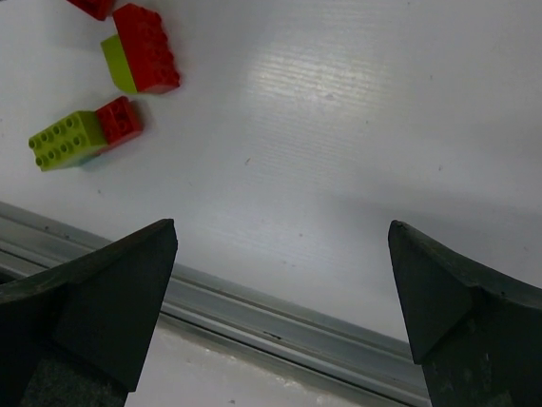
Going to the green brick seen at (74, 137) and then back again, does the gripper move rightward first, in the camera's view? no
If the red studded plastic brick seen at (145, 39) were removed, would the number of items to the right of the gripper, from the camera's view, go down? no
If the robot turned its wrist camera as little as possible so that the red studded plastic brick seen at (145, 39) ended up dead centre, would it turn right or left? left
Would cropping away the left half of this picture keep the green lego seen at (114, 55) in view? no
